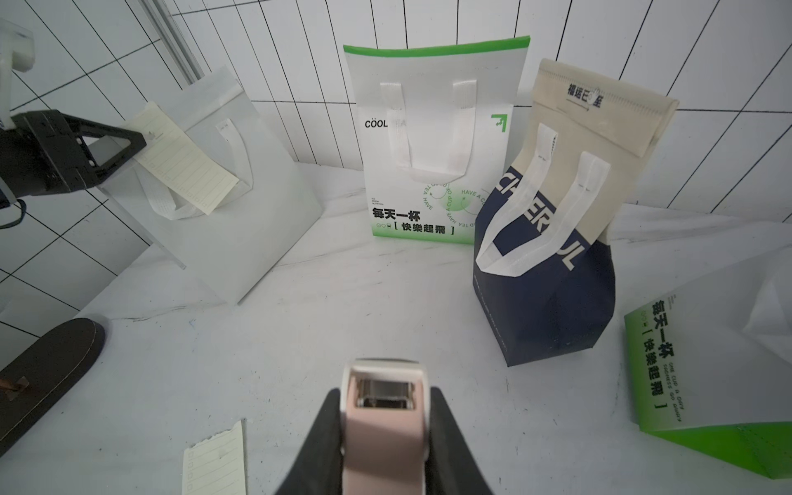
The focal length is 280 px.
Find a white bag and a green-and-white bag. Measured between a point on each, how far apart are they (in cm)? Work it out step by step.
White bag: at (435, 97), depth ≈ 32.8 cm
Green-and-white bag: at (708, 337), depth ≈ 22.9 cm
Difference across the image ≈ 31.4 cm
Depth difference = 32.8 - 22.9 = 9.9 cm
Straight-line distance = √(difference across the image² + depth difference²) = √(31.4² + 9.9²) = 32.9 cm
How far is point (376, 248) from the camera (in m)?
0.483
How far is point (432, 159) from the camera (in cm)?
37.9
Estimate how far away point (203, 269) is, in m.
0.401
